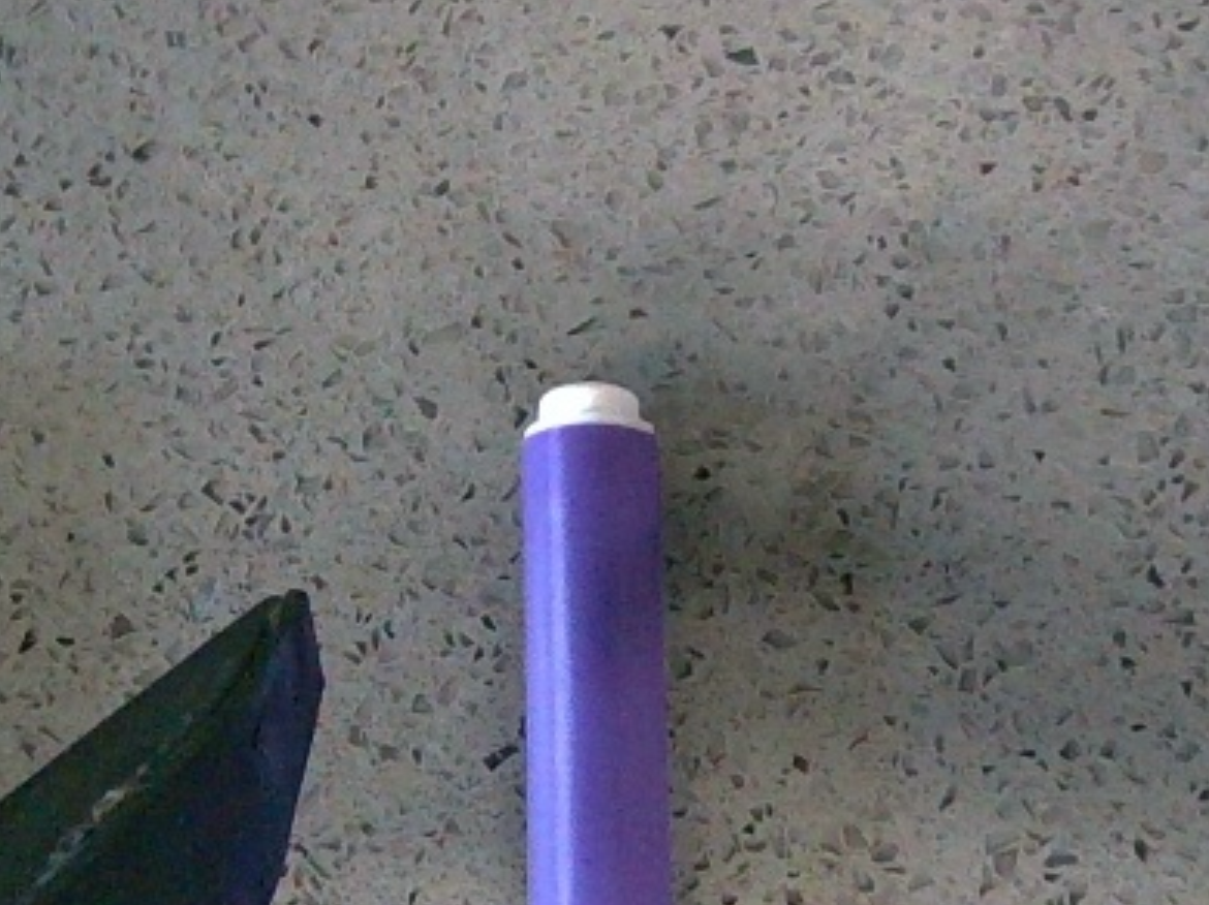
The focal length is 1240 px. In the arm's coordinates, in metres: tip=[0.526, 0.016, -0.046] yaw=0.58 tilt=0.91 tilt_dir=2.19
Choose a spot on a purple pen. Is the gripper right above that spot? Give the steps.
Purple pen: pixel (596, 655)
Where the gripper would land: (773, 714)
Gap right in the picture ≈ -0.019 m
Gap up in the picture ≈ 0.004 m
Picture right, in the arm's axes = (cos(yaw), sin(yaw)) = (cos(0.58), sin(0.58)) = (0.836, 0.548)
Picture up, in the arm's axes = (-sin(yaw), cos(yaw)) = (-0.548, 0.836)
Move = gap right × picture right + gap up × picture up = -0.019 × (0.836, 0.548) + 0.004 × (-0.548, 0.836) = (-0.018, -0.007) m
New position = tip + move = (0.526, 0.016) + (-0.018, -0.007) = (0.508, 0.009) m
Distance to move = √((-0.018)² + (-0.007)²) = 0.019 m
Lined up (within 0.02 m)? 0.019 < 0.02, so yes
